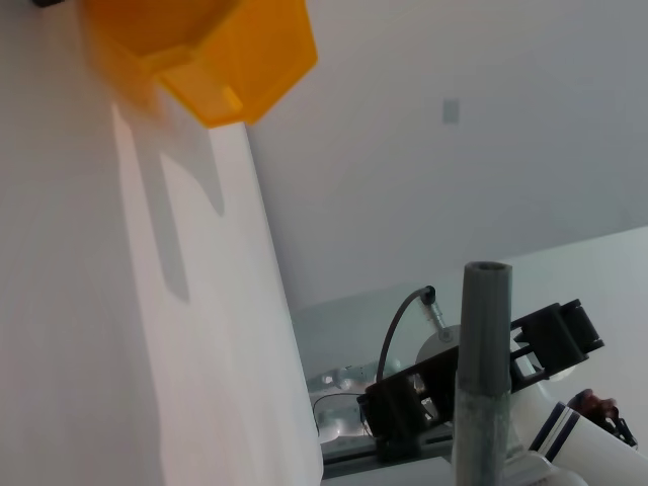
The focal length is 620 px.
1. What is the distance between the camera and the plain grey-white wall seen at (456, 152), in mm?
Approx. 789 mm.
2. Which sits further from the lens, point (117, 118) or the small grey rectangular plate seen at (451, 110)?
The small grey rectangular plate seen at (451, 110).
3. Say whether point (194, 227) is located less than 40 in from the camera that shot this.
Yes.
